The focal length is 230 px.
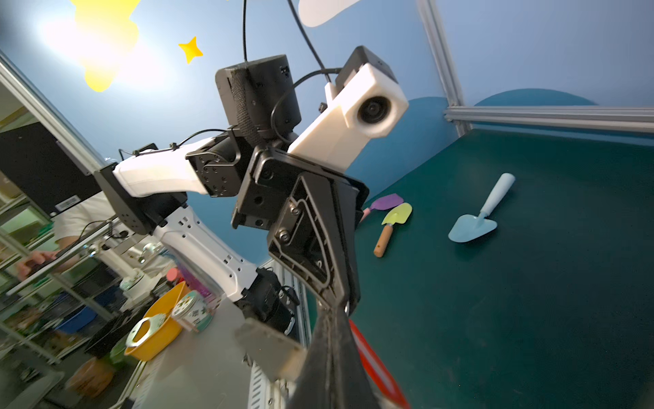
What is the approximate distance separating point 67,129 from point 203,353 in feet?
2.110

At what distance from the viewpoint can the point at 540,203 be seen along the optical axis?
44.1 centimetres

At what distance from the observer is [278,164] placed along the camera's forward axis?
162 millimetres

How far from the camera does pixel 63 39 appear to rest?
21.60 inches

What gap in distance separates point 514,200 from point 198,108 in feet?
2.656

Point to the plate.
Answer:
(269, 348)

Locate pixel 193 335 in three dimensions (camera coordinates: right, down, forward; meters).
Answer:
(-0.409, 0.421, 0.694)

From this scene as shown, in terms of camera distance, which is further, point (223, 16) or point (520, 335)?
point (223, 16)

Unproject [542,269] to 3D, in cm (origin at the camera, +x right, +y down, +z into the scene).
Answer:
(32.8, 12.1, 35.3)

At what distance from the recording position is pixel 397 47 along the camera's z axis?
2.365ft

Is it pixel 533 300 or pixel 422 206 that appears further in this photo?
pixel 422 206

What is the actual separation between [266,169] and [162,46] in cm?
66.6

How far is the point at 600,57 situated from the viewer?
16.74 inches

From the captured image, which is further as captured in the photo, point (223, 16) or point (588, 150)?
point (223, 16)

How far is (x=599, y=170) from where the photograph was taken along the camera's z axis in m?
0.431

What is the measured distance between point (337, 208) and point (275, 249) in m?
0.056

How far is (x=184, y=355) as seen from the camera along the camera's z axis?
0.640 meters

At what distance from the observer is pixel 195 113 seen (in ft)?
2.136
